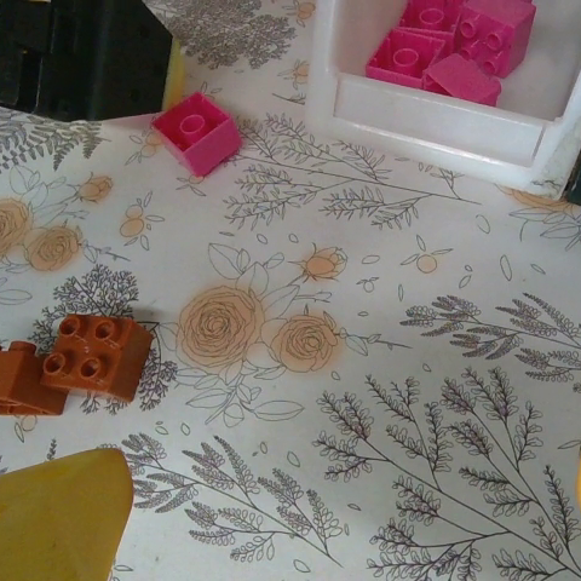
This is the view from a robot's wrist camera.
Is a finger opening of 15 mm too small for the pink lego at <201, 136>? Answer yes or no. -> Yes
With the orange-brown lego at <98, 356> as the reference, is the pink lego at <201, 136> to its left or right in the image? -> Right
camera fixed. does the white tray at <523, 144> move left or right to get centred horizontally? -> Left
